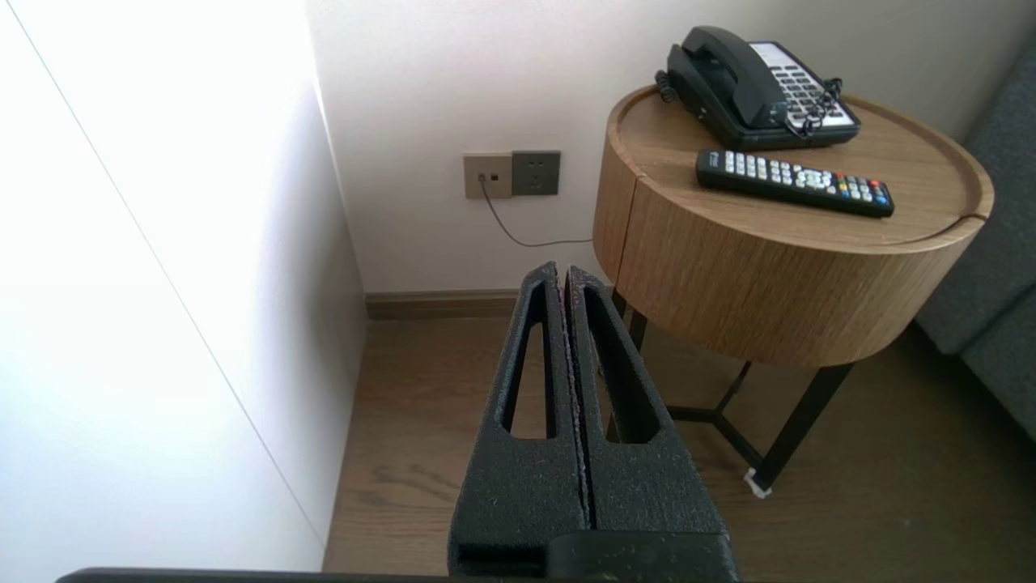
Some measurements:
Query: How big is the remote seen at 796,182 along its longest side?
1. 178 millimeters
2. 264 millimeters
3. 579 millimeters
4. 391 millimeters
Result: 1.
Query: So how far is the remote seen at 796,182 from the table seen at 777,276?
1. 53 millimeters
2. 28 millimeters
3. 97 millimeters
Result: 3.
